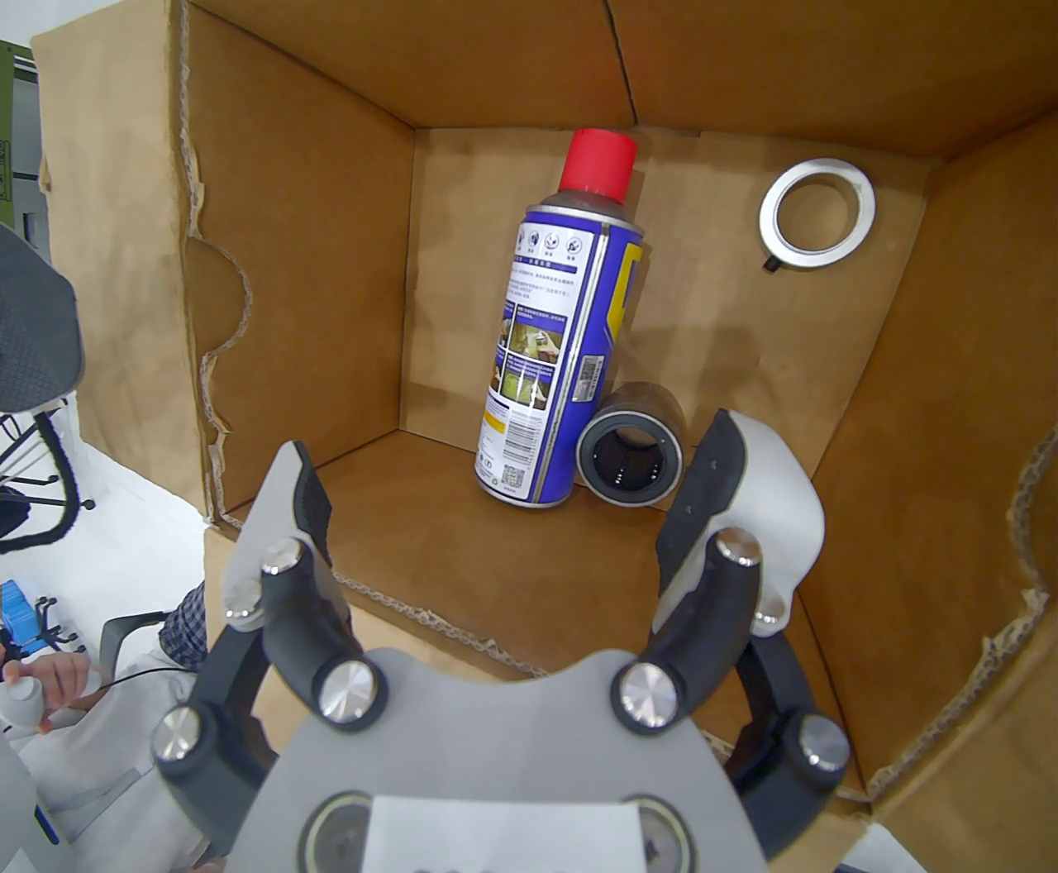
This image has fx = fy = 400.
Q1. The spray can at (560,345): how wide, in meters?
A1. Somewhere near 0.06 m.

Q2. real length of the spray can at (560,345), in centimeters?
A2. It comes to about 19 cm.

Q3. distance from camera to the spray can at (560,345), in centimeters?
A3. Estimated at 19 cm.

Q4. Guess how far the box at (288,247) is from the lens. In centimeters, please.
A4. It's 19 cm away.

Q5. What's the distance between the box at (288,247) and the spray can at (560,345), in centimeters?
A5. I get 14 cm.

